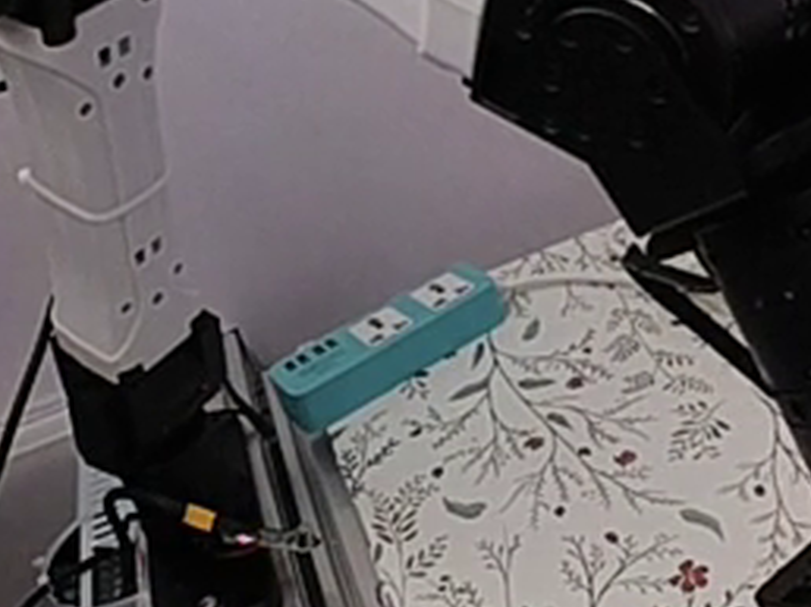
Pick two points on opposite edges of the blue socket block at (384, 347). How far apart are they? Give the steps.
True span ~ 16.0 cm
Edges: (283, 404), (495, 286)
Apparent span = sqrt((495 - 283)**2 + (404 - 286)**2) = 243 px
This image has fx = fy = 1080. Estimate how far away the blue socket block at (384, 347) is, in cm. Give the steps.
Distance = focal length * true span / apparent span = 1080 * 16.0 / 243 = 71.1 cm
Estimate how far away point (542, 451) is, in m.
0.592
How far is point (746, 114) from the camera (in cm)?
23.1
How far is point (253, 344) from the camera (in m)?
0.811
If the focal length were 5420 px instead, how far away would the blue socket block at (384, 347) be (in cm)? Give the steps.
Distance = focal length * true span / apparent span = 5420 * 16.0 / 243 = 356.9 cm
